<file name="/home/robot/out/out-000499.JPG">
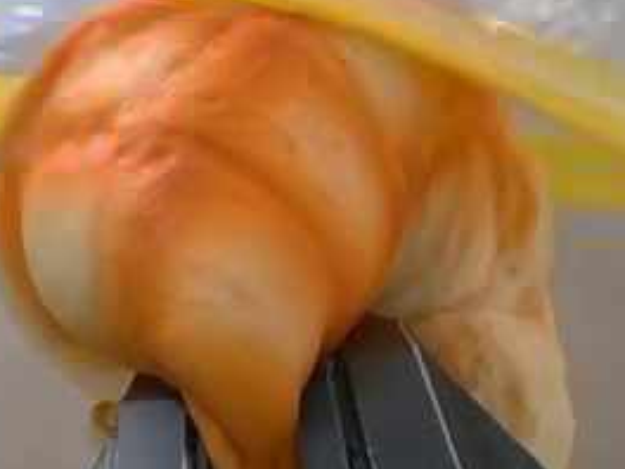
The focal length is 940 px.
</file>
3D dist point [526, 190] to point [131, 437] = 2 inches.
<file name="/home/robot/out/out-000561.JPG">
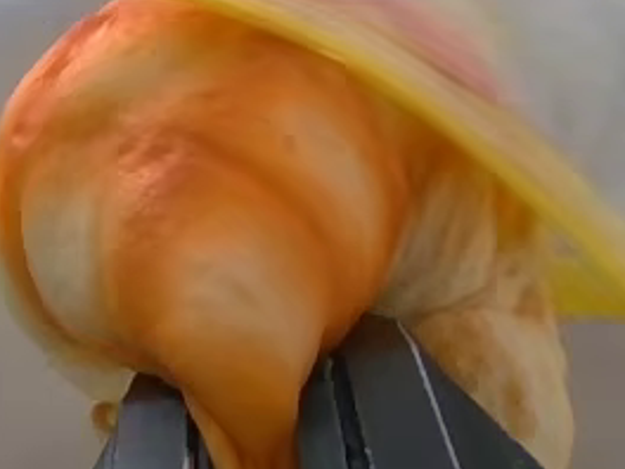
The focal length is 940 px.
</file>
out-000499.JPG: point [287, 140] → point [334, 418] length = 1 inch.
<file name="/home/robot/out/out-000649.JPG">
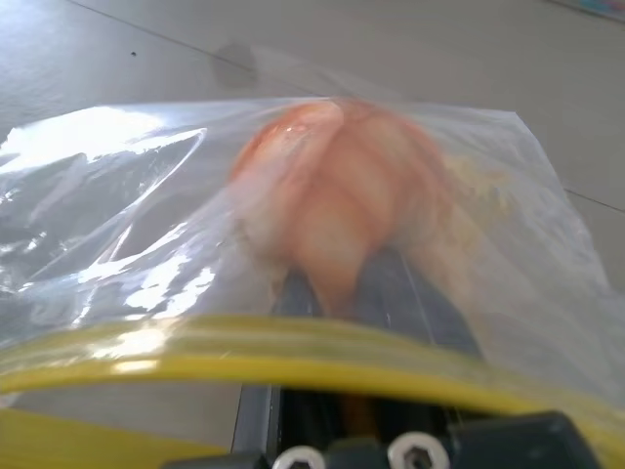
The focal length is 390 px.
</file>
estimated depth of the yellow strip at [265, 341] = 3 inches.
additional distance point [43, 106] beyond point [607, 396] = 4 inches.
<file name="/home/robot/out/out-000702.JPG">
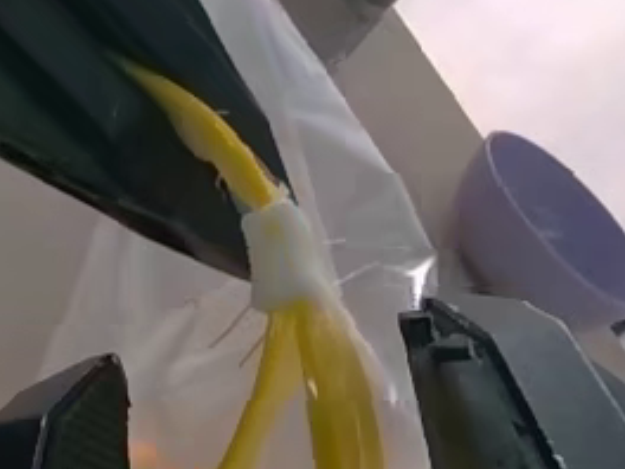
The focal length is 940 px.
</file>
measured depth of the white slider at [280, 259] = 4 inches.
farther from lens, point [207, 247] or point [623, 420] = Point [207, 247].
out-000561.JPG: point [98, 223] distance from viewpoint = 3 inches.
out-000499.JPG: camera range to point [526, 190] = 4 inches.
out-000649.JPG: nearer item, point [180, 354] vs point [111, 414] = Point [180, 354].
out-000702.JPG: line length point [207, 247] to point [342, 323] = 1 inch.
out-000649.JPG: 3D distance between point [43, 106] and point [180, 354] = 9 inches.
